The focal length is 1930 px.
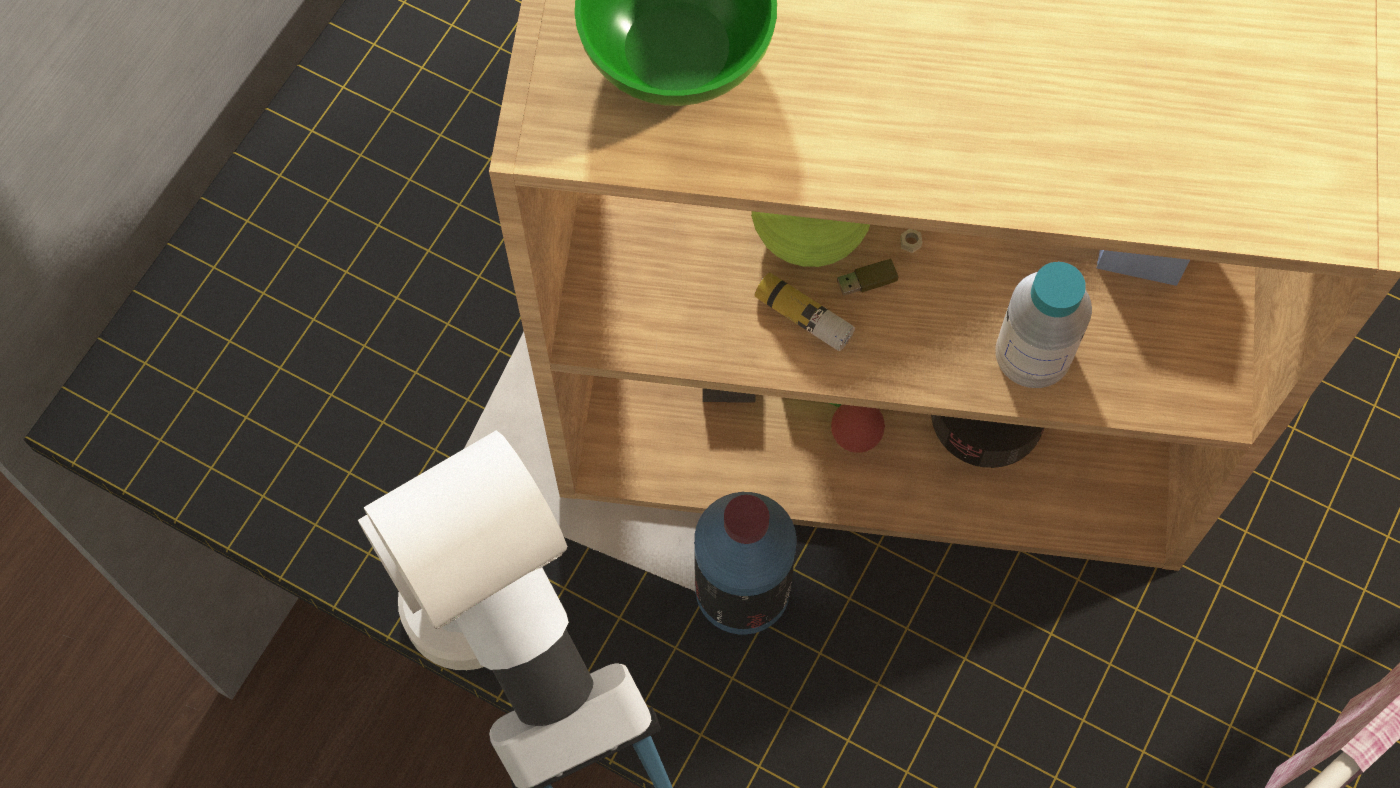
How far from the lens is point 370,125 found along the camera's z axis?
157.5 centimetres

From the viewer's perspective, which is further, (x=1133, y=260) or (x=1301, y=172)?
(x=1133, y=260)

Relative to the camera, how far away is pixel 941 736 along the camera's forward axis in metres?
1.380

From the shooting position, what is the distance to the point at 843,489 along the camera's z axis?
4.718ft

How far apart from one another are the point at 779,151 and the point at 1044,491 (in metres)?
0.533

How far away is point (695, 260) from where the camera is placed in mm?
1239

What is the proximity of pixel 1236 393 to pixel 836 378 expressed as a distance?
24.9 cm

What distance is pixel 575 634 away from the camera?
55.53 inches

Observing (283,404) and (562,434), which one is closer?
(562,434)

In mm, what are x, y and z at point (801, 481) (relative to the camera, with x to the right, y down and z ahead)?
(76, 65, 1441)

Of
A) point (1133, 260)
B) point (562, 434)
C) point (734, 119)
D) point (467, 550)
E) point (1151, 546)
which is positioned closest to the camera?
point (467, 550)

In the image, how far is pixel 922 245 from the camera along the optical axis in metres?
1.242

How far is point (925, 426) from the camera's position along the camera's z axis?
1457 millimetres

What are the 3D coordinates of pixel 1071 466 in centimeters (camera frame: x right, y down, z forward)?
(27.8, 5.4, 144.4)

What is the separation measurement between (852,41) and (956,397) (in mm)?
276

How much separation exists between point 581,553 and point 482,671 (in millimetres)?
114

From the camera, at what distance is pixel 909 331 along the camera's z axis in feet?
4.000
